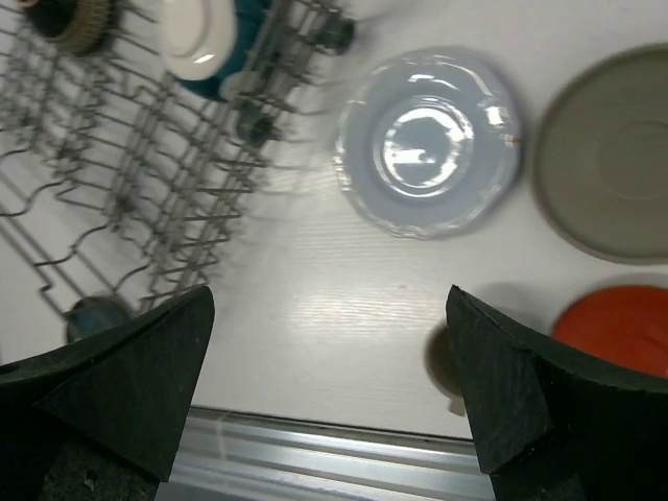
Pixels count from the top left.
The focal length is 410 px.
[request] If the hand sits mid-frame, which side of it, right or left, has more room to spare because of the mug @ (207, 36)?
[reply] right
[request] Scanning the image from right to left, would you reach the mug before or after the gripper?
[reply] after
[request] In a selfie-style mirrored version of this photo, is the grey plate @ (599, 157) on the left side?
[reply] yes
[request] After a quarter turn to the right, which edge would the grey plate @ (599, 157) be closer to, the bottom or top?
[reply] bottom
